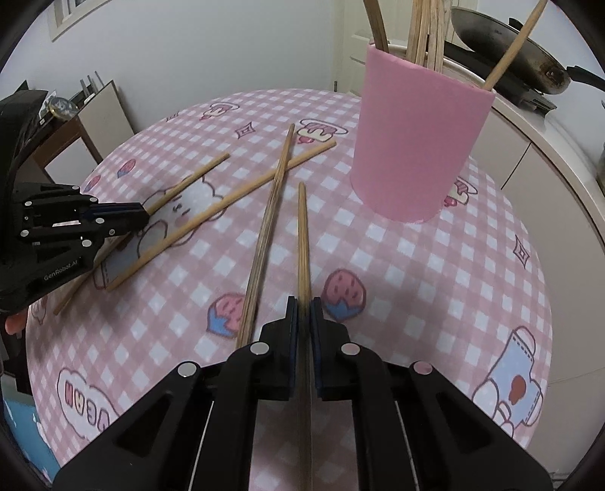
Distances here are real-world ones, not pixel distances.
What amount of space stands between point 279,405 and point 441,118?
165 mm

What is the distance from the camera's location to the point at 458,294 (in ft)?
0.42

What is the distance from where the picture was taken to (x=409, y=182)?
12.9 centimetres

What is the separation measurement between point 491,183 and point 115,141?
4.527 ft

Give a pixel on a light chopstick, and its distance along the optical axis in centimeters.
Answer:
[227,200], 16.8 centimeters

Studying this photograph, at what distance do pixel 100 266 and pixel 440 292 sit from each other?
262 mm

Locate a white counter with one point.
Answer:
(529,125)

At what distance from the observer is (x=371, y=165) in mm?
140

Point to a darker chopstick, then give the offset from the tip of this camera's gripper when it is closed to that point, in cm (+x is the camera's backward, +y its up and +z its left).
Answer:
(265,227), offset (-2.6, 4.9, 2.5)

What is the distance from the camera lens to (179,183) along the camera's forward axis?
0.612 ft

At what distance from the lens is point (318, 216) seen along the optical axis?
0.16 m

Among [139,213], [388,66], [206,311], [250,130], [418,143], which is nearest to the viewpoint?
[388,66]

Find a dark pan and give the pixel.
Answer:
(499, 51)

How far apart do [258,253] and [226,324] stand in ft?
0.16

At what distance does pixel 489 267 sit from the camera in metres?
0.14

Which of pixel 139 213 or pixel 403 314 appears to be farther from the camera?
pixel 139 213

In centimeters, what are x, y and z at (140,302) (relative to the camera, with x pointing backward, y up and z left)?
(-13.0, -3.9, 11.1)

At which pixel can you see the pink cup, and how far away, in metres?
[420,151], 0.108 metres

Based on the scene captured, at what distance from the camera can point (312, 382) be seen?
107mm

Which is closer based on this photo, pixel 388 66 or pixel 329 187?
pixel 388 66

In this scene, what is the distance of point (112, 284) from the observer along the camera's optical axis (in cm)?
13.3

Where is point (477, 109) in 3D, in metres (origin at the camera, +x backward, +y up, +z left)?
(-0.076, 0.068, -0.088)
